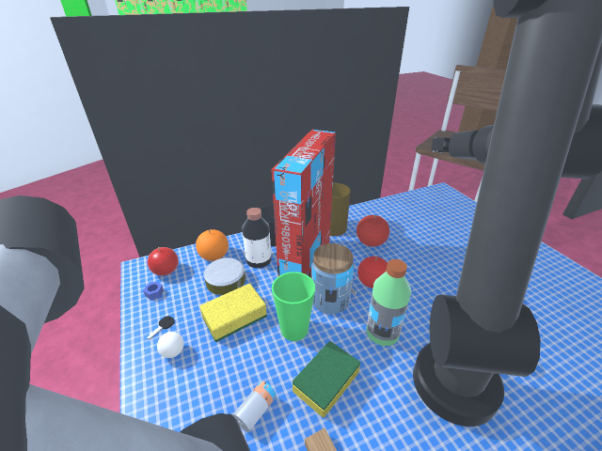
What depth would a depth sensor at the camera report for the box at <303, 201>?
Approximately 0.562m
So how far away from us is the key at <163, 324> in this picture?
Approximately 0.631m
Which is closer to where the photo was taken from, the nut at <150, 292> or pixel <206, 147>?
The nut at <150, 292>
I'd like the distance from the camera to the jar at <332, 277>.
Approximately 0.591m
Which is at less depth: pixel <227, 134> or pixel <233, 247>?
Pixel <233, 247>
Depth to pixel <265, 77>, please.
Approximately 1.003m
